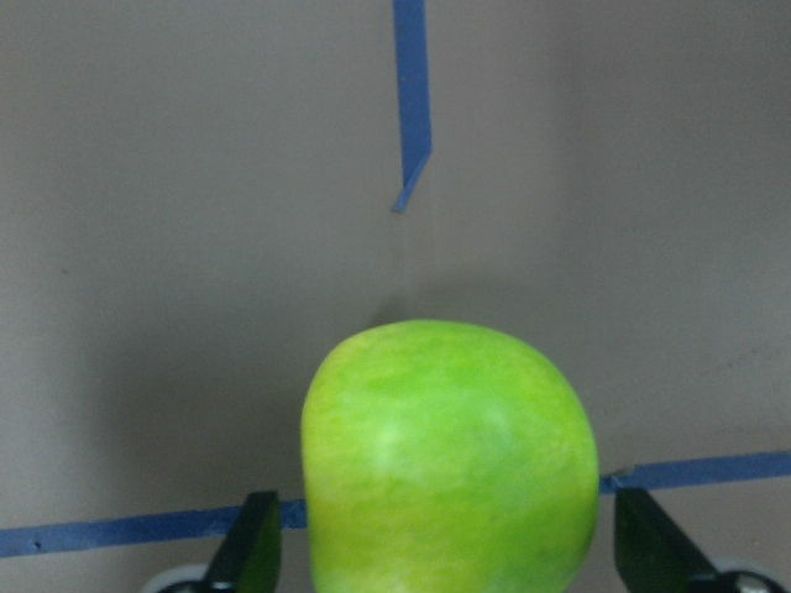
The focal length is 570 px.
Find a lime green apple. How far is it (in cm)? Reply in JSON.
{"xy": [449, 445], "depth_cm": 14.9}
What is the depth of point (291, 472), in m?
0.195
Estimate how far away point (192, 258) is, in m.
0.185
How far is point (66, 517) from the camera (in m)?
0.193
